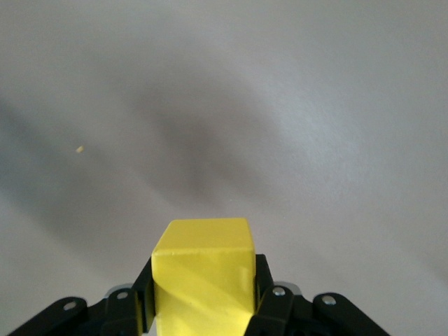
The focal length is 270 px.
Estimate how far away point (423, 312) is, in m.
0.296
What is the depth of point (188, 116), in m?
0.282
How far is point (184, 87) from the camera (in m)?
0.277
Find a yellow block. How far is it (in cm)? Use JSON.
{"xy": [203, 258], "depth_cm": 12.7}
